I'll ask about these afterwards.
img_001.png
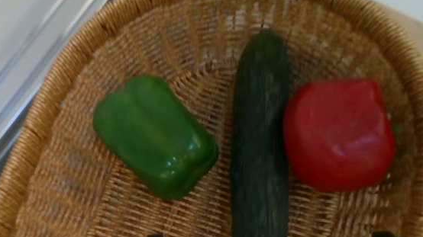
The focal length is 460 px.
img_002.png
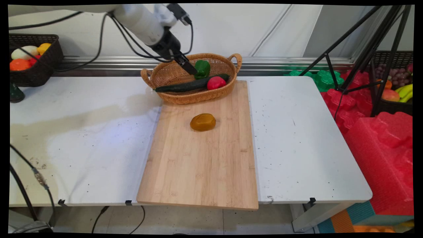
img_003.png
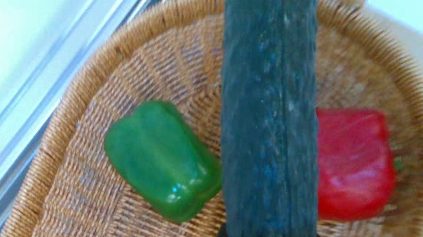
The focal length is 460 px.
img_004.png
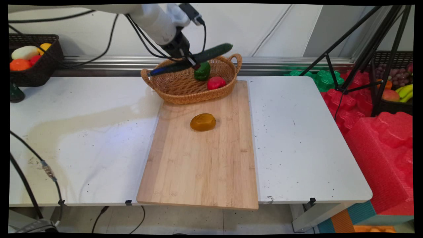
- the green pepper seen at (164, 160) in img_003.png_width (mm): 59
